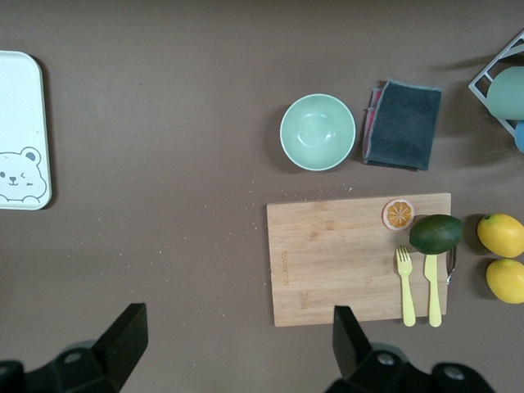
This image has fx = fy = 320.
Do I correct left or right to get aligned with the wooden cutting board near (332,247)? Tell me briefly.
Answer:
From what I can see, right.
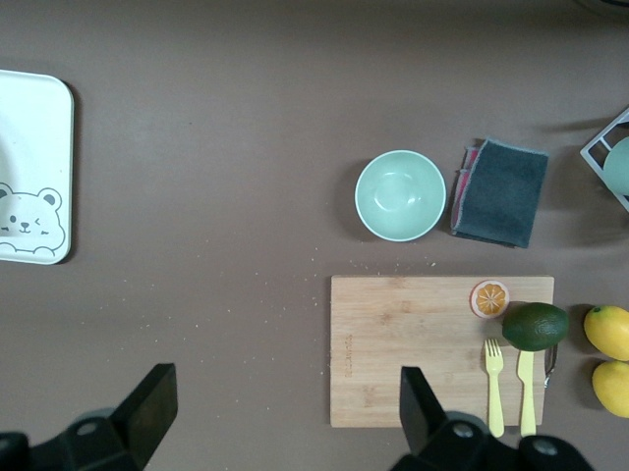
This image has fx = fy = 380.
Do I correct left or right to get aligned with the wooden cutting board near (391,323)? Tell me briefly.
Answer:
From what I can see, right.
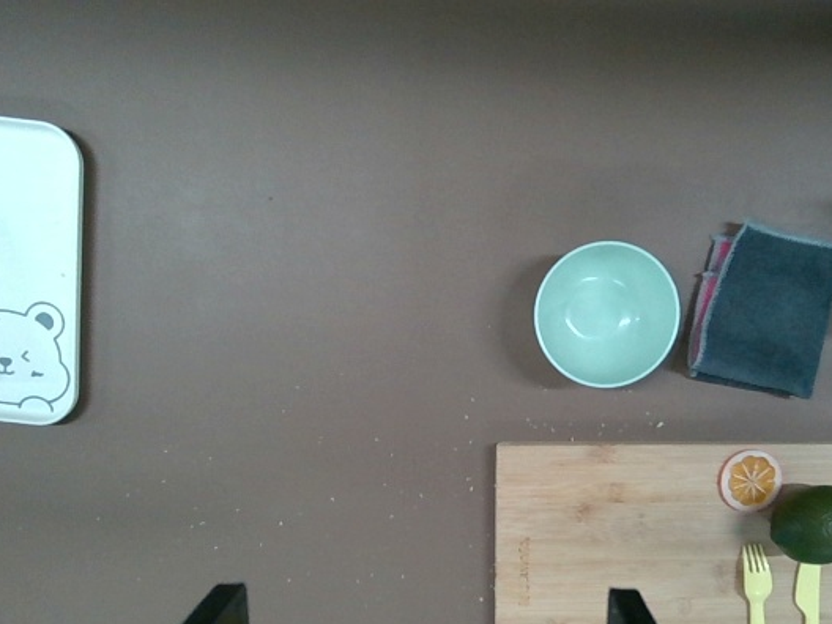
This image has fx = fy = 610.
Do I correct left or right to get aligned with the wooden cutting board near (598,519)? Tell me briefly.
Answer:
From what I can see, right.
